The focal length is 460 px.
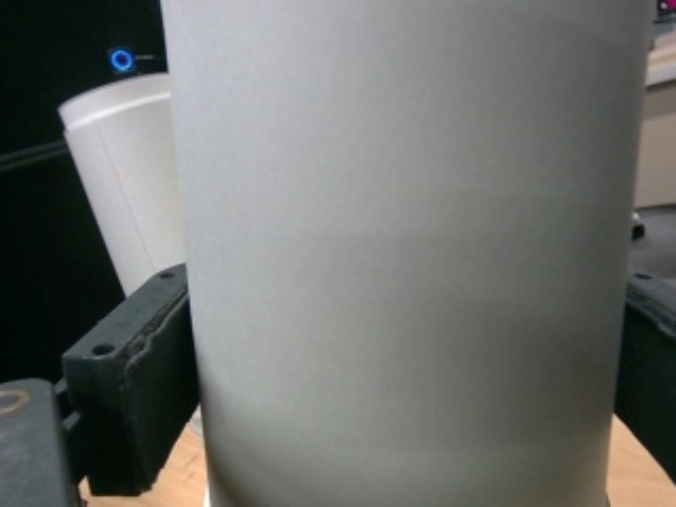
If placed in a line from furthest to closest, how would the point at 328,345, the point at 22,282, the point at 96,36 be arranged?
the point at 96,36
the point at 22,282
the point at 328,345

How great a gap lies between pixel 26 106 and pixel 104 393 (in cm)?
148.7

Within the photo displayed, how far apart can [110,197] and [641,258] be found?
6.067ft

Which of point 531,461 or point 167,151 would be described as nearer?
point 531,461

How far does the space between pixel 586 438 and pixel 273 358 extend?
0.160 feet

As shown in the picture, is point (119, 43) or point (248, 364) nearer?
point (248, 364)

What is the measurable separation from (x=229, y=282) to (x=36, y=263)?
1.423 meters

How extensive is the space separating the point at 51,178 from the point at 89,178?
4.184 feet

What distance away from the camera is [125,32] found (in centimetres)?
147.4

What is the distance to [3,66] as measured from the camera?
121.1cm

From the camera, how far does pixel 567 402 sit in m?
0.063

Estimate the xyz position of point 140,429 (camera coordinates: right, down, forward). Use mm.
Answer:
(-29, 26, 68)

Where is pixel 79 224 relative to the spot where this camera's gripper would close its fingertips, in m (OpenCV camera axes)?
(-0.751, -0.090, 1.224)

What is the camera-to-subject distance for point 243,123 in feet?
0.185

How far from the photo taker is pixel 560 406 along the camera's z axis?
63 mm

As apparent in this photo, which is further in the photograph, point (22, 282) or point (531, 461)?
point (22, 282)

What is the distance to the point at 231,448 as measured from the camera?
0.071 metres

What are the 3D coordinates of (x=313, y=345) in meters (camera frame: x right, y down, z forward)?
(-0.003, 0.012, 0.059)

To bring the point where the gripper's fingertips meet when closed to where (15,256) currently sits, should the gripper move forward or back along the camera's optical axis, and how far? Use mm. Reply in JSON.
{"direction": "forward", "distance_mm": 1103}

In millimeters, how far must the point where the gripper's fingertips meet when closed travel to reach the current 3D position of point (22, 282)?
1391

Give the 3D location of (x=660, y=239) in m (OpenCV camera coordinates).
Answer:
(1.230, -0.052, 1.684)

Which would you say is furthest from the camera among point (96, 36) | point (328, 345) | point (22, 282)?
point (96, 36)

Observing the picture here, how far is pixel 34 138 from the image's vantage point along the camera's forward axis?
4.147 feet

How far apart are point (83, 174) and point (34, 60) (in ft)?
4.431

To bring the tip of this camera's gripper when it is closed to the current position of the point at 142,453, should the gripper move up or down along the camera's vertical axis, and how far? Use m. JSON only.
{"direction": "down", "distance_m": 0.021}

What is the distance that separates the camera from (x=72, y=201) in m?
1.327

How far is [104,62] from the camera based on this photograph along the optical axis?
4.646ft
